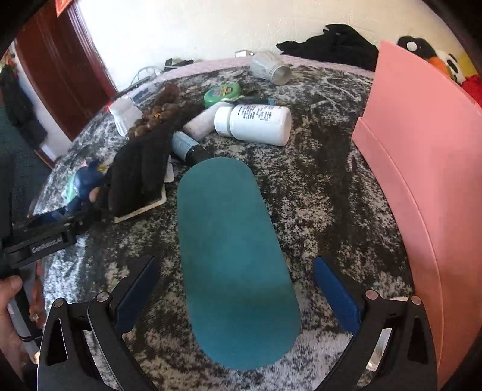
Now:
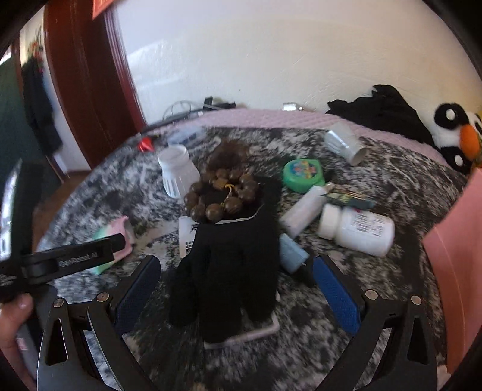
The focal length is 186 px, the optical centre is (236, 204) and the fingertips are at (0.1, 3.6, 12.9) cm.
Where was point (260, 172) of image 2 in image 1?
[190, 102]
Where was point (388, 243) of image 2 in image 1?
[281, 127]
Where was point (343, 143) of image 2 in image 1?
[263, 65]
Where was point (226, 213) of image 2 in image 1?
[147, 130]
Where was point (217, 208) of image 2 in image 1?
[142, 128]
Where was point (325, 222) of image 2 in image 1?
[217, 118]
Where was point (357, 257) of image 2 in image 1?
[258, 148]
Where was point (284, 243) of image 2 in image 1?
[177, 137]
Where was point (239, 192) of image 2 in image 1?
[160, 115]
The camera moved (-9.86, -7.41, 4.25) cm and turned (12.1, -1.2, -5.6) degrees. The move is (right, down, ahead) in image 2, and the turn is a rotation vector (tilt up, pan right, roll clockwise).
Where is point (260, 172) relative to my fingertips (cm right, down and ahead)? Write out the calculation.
Match in image 1: (190, 102)
Lens distortion: too large to triangulate
Estimated depth ≈ 28.2 cm
Right of the camera = (x - centre x) · depth / focal length = (260 - 236) · 28.2 / 186 = 3.6 cm
Down from the camera = (y - centre y) · depth / focal length = (172 - 204) · 28.2 / 186 = -4.9 cm
From the fingertips = (right, down, depth) - fingertips = (3.6, -4.9, 28.2) - (0.1, 3.6, 12.9) = (3.5, -8.5, 15.3) cm
Would closing now pinch that exact spot? no
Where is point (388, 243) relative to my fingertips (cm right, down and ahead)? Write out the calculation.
Match in image 1: (281, 127)
Lens distortion: too large to triangulate
Estimated depth ≈ 13.6 cm
Right of the camera ≈ 15.1 cm
Down from the camera ≈ 3.9 cm
From the fingertips = (right, down, depth) - fingertips = (15.1, 3.9, 13.6) - (0.1, 3.6, 12.9) = (15.0, 0.3, 0.7) cm
Would closing now pinch that exact spot? no
